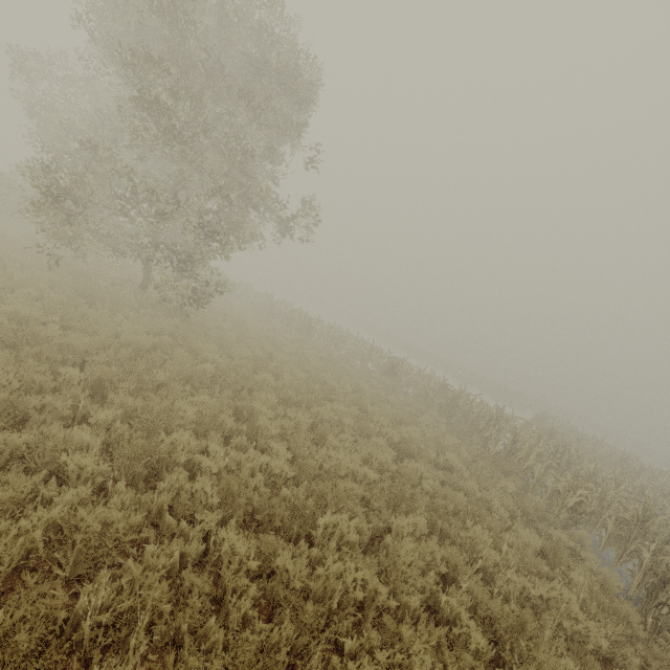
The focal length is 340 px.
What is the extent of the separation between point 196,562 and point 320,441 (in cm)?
449

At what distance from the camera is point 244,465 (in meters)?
5.67

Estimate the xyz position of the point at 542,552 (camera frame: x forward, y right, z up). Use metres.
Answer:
(7.82, 4.85, -5.07)

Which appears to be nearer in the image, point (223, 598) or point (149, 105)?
point (223, 598)

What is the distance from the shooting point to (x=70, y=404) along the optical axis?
5484mm

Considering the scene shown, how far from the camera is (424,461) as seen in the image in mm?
9258

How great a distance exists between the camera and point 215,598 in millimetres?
3668

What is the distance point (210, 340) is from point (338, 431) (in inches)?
243

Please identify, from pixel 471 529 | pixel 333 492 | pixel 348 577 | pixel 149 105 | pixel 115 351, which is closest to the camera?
pixel 348 577

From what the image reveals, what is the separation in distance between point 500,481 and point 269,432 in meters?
7.51

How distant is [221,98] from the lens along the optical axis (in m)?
11.2

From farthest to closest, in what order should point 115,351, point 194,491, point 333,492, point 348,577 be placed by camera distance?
point 115,351 > point 333,492 > point 194,491 > point 348,577

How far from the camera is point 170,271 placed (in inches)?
454

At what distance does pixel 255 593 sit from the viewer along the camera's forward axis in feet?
12.1

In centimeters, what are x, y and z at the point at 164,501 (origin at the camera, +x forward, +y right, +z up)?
(423, -215, -211)

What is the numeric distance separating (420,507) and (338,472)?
66.2 inches

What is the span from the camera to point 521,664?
418 cm

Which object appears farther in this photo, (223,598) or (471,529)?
(471,529)

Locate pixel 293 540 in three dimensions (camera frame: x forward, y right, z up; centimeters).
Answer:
(488, -60, -299)

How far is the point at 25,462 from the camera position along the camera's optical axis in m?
4.14

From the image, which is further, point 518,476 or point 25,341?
point 518,476

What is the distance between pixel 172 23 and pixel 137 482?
11.2m
